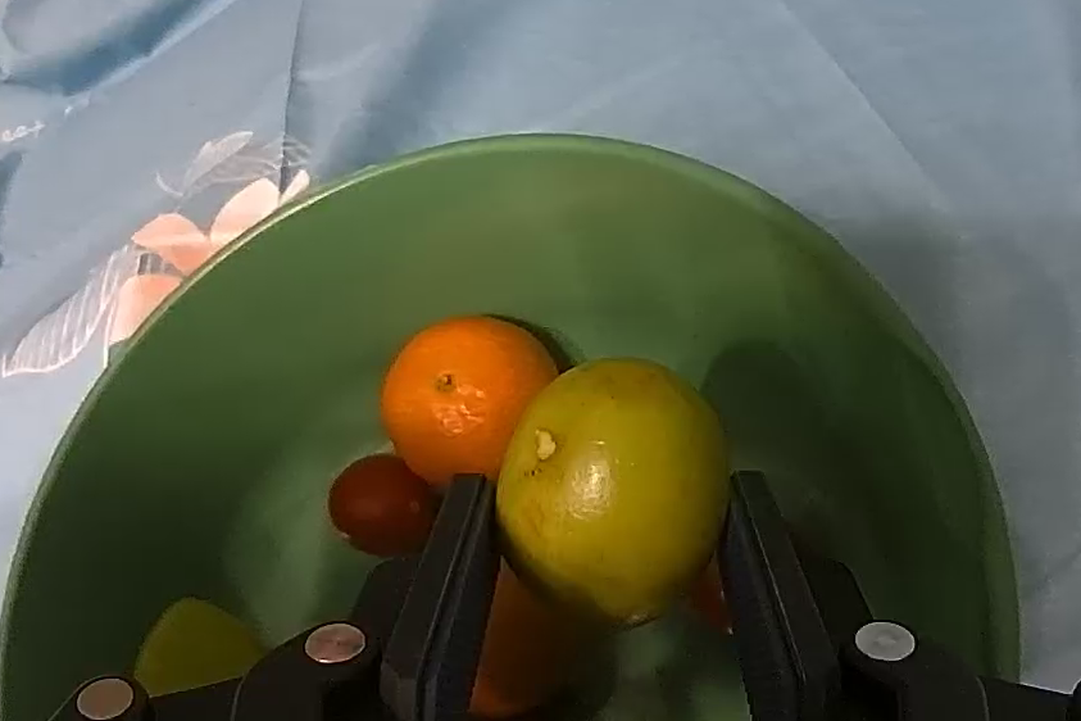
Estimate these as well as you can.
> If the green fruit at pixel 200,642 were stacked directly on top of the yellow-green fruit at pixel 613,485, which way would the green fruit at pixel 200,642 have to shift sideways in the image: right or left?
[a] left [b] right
[b] right
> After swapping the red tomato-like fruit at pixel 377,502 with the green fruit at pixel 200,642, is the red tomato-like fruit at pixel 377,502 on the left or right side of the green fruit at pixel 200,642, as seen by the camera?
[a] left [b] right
[a] left
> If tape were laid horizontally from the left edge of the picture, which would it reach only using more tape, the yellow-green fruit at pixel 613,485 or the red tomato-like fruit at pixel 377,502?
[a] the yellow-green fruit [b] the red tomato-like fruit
[a] the yellow-green fruit
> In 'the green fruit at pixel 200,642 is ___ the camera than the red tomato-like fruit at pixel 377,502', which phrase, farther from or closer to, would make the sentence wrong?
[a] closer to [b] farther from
[b] farther from
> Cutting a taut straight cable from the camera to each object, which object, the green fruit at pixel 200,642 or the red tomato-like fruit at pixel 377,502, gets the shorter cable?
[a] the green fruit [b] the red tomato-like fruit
[a] the green fruit
